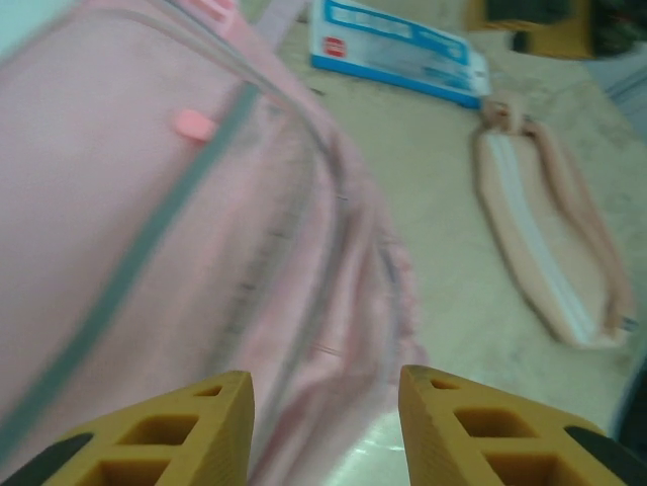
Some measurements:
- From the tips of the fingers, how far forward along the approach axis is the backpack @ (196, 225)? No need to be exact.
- about 0.09 m
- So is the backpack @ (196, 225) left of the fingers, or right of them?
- left
